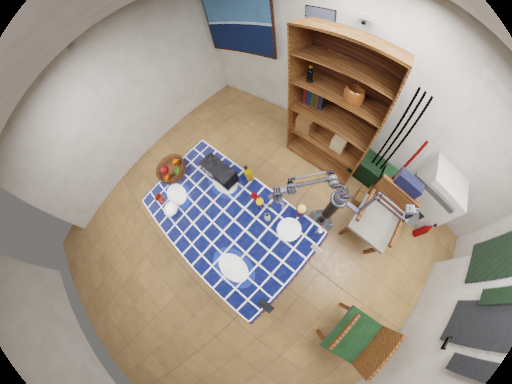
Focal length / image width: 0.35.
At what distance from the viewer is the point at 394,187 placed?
1.469 metres

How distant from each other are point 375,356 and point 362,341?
0.281m

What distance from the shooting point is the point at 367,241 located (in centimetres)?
167.5

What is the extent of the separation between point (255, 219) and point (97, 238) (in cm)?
341.4

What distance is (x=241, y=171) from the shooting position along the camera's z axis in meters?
1.877

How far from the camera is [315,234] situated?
1.498 meters

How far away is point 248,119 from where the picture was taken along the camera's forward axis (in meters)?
3.210

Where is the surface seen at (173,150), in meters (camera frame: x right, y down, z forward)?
(-1.575, -0.792, 3.136)

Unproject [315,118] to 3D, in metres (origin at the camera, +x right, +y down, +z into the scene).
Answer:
(0.717, -0.885, 1.969)

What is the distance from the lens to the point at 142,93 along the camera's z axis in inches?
95.18

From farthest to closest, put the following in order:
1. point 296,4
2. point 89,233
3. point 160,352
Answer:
point 89,233, point 160,352, point 296,4

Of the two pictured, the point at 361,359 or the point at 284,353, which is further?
the point at 284,353

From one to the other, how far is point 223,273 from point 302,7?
121.90 inches

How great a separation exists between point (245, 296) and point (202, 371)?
1.780 metres

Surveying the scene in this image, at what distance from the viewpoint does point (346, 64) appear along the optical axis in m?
1.258

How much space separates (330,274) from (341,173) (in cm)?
145.9

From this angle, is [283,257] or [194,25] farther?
[194,25]

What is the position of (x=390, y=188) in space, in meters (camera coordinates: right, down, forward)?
(1.409, -0.037, 1.525)

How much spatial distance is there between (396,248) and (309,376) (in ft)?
7.152

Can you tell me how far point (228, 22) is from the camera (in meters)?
2.062

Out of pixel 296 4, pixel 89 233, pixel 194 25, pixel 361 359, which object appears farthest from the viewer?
pixel 89 233

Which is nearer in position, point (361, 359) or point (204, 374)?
point (361, 359)

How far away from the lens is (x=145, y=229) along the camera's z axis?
2.545m
